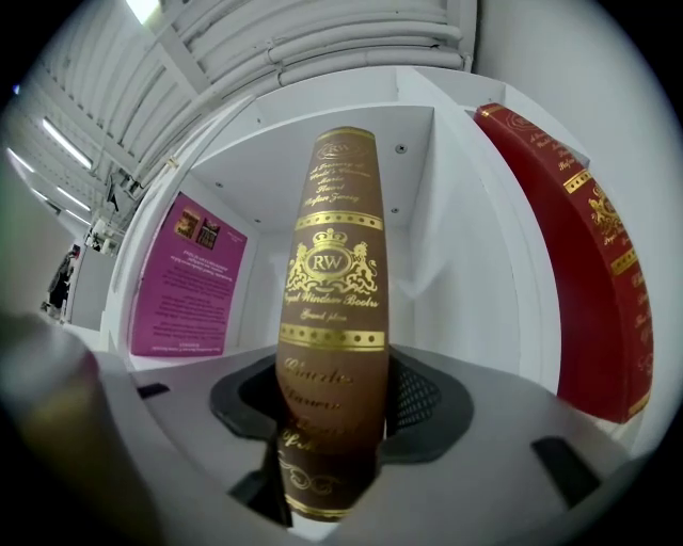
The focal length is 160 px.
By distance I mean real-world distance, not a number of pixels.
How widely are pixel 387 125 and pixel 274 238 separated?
349 millimetres

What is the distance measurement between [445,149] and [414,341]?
0.27 m

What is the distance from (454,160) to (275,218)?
34.4 cm

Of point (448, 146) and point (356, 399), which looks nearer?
point (356, 399)

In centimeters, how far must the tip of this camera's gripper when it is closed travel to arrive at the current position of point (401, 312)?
20.4

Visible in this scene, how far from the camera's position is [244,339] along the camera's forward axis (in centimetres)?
33.1

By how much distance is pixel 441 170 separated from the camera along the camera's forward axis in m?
0.14

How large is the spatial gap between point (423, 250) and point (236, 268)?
33.5 cm

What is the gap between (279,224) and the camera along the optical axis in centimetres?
37.0

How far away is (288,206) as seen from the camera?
1.002 feet

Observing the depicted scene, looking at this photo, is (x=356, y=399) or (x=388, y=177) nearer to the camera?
(x=356, y=399)

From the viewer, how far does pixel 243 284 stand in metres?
0.36

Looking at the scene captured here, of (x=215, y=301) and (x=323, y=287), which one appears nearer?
(x=323, y=287)

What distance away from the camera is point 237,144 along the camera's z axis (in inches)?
6.76

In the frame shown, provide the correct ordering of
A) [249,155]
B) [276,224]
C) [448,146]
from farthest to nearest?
[276,224], [249,155], [448,146]

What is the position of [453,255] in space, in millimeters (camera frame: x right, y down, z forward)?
(100, -11, 127)

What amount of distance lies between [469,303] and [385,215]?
0.24 meters

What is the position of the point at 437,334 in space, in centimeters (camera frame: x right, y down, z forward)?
(10.6, 7.3, 15.5)

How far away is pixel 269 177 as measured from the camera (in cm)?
23.4

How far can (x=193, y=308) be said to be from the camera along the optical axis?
7.83 inches

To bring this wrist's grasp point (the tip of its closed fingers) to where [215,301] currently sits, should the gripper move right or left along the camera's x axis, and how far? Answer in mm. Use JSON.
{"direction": "left", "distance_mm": 213}

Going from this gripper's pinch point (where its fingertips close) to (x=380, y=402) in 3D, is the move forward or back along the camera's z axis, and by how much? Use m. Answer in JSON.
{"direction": "back", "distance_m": 0.047}

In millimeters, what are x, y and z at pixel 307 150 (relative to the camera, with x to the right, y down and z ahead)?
(-44, -160, 189)

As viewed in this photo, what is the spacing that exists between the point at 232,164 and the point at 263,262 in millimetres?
237

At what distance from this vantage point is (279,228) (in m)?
0.39

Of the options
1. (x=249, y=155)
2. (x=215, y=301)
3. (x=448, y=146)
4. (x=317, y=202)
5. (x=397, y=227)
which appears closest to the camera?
(x=317, y=202)

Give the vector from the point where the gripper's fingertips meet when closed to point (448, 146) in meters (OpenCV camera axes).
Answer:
(0.105, -0.163, 0.002)
